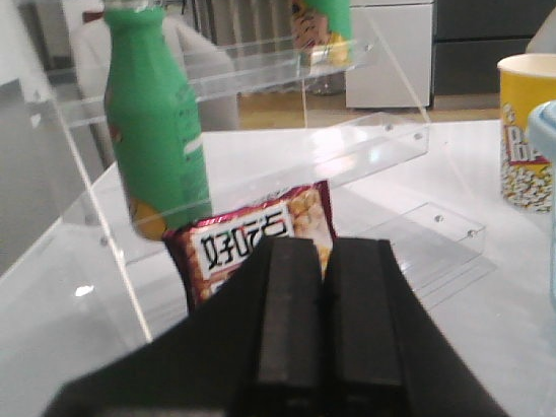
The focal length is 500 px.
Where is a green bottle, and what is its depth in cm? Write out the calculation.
Location: (149, 100)
Endpoints: (106, 111), (192, 92)
Span in the image = √((192 − 106)² + (111 − 92)²) = 88 px
True span ≈ 6.1 cm
Depth = focal length × true span ÷ span in the image = 500 × 6.1 ÷ 88 = 34.7 cm
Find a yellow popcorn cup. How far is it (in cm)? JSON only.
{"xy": [535, 78], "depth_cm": 54.6}
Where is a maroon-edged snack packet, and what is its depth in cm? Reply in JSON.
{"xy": [208, 249], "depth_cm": 35.8}
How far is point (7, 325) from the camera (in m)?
0.461
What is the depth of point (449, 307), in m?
0.459
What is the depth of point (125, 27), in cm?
33.4
